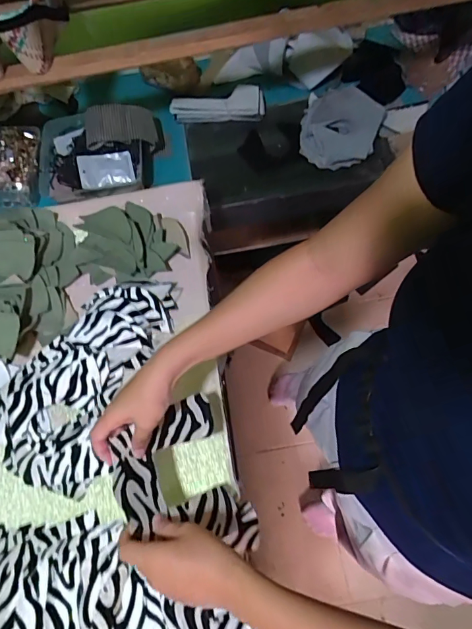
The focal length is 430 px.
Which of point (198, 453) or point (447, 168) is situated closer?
point (447, 168)

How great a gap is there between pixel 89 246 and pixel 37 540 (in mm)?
402

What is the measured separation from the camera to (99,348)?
0.61m

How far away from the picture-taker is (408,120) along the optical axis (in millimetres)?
882

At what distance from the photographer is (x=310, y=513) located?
46.48 inches

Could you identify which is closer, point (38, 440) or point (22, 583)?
point (22, 583)

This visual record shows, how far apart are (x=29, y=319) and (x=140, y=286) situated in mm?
161

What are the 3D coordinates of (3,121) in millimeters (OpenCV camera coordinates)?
(-543, -450, 1006)

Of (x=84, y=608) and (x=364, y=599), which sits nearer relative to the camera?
(x=84, y=608)

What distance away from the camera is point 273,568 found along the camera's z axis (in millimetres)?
1155

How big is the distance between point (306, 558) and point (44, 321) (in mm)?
966

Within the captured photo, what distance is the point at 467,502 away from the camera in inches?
11.59

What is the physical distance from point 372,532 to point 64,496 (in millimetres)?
379

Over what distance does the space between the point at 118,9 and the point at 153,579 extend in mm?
863

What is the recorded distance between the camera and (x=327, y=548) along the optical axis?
117.4 centimetres

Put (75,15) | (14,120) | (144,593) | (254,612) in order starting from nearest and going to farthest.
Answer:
(254,612) → (144,593) → (75,15) → (14,120)

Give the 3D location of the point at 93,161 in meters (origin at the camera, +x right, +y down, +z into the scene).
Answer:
(-0.269, -0.288, 0.811)

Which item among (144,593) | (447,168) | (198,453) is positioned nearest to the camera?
(447,168)

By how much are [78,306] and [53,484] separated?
24.8 centimetres

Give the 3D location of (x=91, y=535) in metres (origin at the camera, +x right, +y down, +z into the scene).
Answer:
(-0.175, 0.268, 0.522)

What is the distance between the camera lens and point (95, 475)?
1.806 feet

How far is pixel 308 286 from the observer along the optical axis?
0.43 m

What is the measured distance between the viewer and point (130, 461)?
18.87 inches
